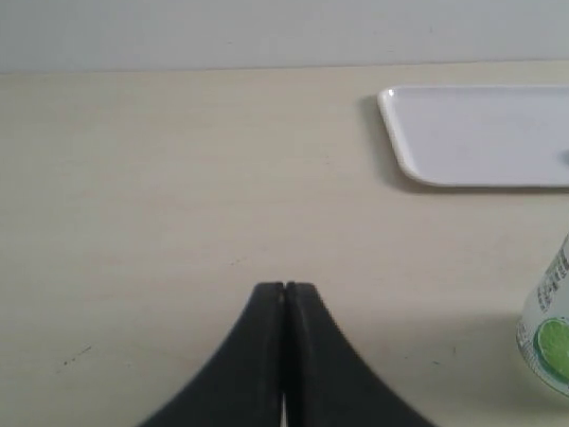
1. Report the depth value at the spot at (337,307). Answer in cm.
35.0
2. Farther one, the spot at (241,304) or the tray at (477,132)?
tray at (477,132)
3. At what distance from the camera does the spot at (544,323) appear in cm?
28.8
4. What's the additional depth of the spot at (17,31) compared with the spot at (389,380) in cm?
29.6
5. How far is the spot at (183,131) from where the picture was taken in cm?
53.1
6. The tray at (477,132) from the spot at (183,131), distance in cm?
29.8
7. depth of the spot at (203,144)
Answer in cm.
51.2
